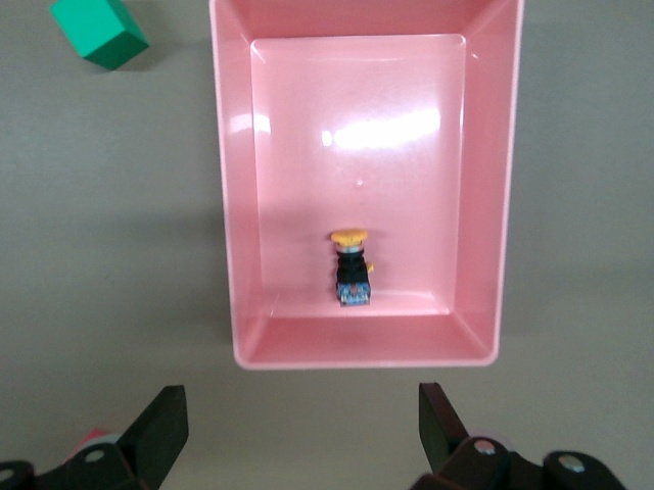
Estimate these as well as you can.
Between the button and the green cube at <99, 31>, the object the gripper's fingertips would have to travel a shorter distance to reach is the button.
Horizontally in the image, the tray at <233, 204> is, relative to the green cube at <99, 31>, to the right.
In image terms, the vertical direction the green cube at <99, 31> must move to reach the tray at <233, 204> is down.
